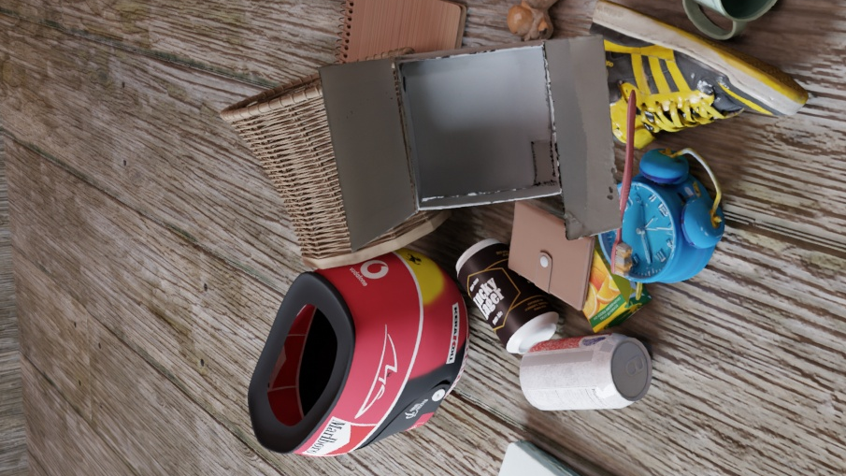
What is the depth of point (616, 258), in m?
0.79
